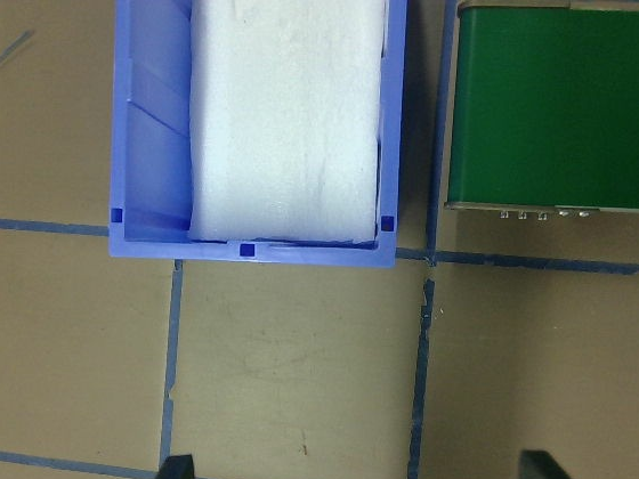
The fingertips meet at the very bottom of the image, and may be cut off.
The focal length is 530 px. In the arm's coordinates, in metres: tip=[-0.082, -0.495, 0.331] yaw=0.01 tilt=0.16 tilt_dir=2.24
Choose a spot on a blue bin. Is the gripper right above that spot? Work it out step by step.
Blue bin: pixel (152, 147)
Where the gripper would land: (362, 340)
Error right in the picture ≈ -0.158 m
Error up in the picture ≈ 0.162 m
Picture right, in the arm's axes = (cos(yaw), sin(yaw)) = (cos(0.01), sin(0.01)) = (1.000, 0.010)
Picture up, in the arm's axes = (-sin(yaw), cos(yaw)) = (-0.010, 1.000)
Move = error right × picture right + error up × picture up = -0.158 × (1.000, 0.010) + 0.162 × (-0.010, 1.000) = (-0.160, 0.160) m
Target = tip + move = (-0.082, -0.495) + (-0.160, 0.160) = (-0.242, -0.335) m
Length of the move = √((-0.160)² + 0.160²) = 0.226 m
Lined up (within 0.02 m)? 0.226 ≥ 0.02, so no
